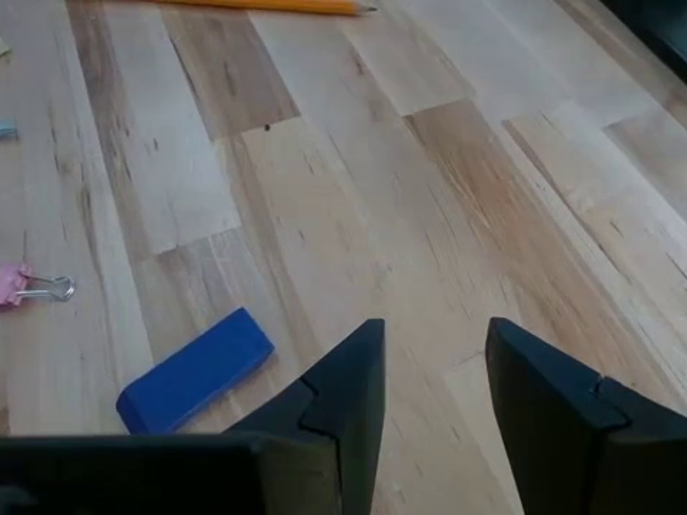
**Question:** Starting at the small binder clip at pixel (13, 276) in the picture, which horizontal direction leads away from the small purple block at pixel (221, 358), left or right?
**Answer:** left

**Question:** Would shifting the small binder clip at pixel (13, 276) a little to the left in the picture bring it closer to the small purple block at pixel (221, 358) there?
**Answer:** no

